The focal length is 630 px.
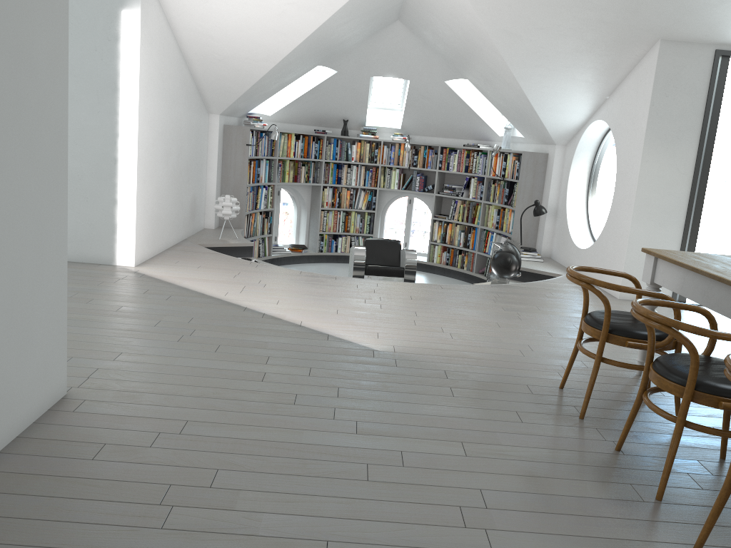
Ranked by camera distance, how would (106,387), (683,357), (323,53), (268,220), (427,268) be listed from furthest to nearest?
(427,268), (268,220), (323,53), (106,387), (683,357)

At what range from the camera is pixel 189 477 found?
2.37 metres

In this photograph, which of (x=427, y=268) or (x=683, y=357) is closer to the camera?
(x=683, y=357)

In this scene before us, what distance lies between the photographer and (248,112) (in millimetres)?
8826

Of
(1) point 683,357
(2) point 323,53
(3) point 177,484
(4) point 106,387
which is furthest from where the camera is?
(2) point 323,53

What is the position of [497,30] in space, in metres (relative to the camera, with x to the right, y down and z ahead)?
(1.22, -2.08, 5.84)

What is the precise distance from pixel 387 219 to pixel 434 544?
3213cm

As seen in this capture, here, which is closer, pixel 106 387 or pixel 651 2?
pixel 106 387

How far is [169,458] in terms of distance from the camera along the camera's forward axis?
2492mm

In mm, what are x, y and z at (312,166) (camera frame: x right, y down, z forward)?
(-836, -1390, 9947)

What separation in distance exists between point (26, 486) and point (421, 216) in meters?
32.8

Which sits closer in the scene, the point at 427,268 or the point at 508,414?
the point at 508,414

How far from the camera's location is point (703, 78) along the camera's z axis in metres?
5.85

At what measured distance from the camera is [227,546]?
6.53ft

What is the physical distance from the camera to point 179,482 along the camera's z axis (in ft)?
7.63

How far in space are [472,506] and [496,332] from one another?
242 centimetres

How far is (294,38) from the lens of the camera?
6242mm

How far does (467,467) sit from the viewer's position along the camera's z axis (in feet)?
8.62

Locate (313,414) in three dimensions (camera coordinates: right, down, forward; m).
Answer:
(-0.25, 0.76, 3.00)

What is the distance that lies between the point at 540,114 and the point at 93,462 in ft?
20.8

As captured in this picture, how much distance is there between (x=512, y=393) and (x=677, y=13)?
3.90 meters

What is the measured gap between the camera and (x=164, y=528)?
2057mm

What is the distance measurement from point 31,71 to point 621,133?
5.64 m
